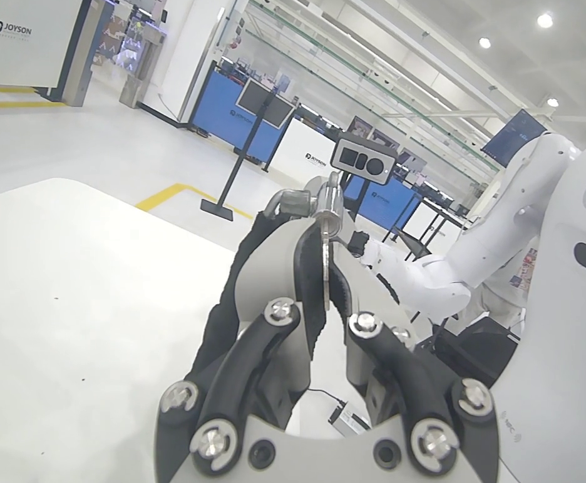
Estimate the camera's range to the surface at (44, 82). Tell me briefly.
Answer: About 9.4 feet.
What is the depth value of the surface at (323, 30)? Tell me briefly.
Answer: 20.2 feet from the camera.
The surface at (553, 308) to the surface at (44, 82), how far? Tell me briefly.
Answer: I get 13.0 feet.
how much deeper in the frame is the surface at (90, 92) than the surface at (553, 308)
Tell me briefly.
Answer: It's 11.5 feet deeper.
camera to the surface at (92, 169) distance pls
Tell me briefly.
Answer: I'd estimate 7.6 feet.
